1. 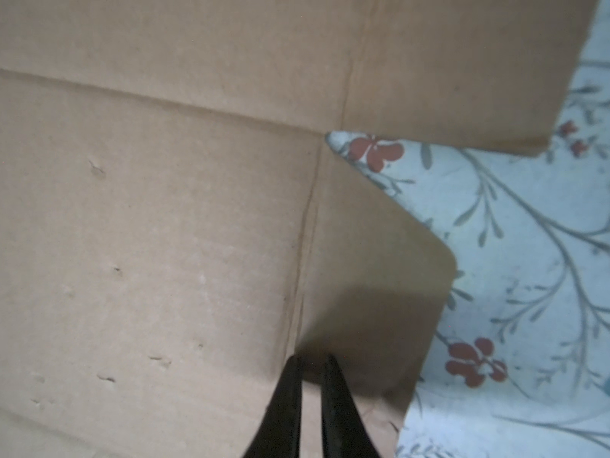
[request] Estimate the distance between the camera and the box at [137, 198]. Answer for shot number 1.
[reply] 9.4 centimetres from the camera.
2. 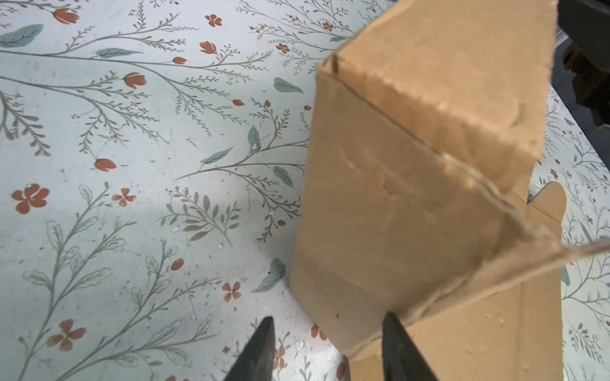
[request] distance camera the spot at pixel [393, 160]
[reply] Maybe 6.4 centimetres.
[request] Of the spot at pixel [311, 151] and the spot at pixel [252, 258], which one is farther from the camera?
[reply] I think the spot at pixel [252, 258].
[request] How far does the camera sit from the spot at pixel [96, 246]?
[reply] Depth: 17.6 centimetres.
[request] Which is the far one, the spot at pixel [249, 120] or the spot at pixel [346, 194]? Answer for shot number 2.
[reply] I think the spot at pixel [249, 120].
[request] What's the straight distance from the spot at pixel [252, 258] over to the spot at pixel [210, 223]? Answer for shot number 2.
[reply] Estimated: 3.9 centimetres.
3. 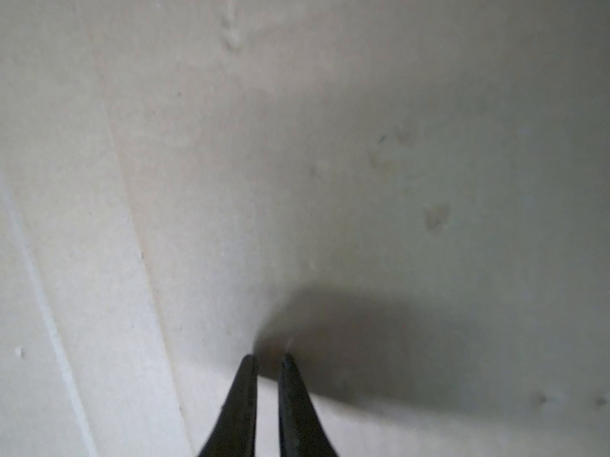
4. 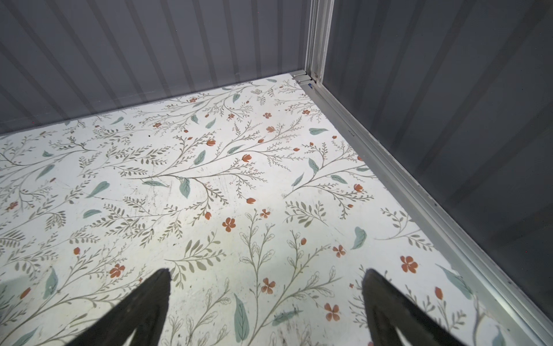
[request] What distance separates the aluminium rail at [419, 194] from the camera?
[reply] Around 28.2 centimetres.
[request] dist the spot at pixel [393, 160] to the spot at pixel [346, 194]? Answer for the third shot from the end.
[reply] approx 2.2 centimetres
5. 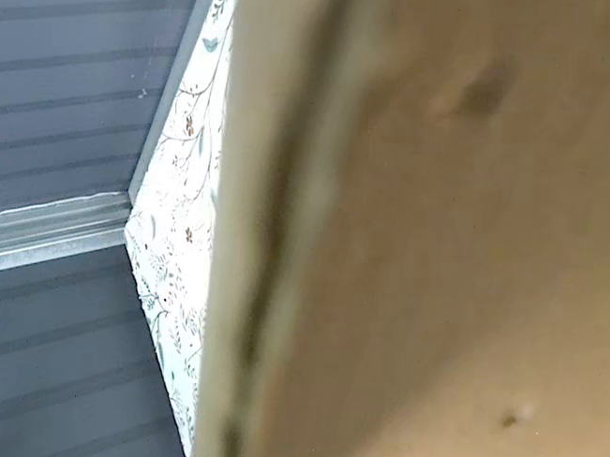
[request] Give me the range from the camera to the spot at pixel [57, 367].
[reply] 65.4 centimetres, roughly.
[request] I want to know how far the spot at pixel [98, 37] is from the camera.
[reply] Roughly 47.6 centimetres.
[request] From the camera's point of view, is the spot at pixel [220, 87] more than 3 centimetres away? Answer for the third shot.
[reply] Yes
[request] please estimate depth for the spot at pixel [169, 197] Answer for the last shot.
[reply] I'd say 55.5 centimetres.
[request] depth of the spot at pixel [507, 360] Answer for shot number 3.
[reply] 9.0 centimetres from the camera.
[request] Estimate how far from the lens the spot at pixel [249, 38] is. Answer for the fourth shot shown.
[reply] Approximately 43.8 centimetres.
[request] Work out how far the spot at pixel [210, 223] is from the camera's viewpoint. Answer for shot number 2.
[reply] Roughly 20.2 centimetres from the viewpoint.
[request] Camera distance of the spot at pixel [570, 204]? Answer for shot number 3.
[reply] Its depth is about 7.8 centimetres.
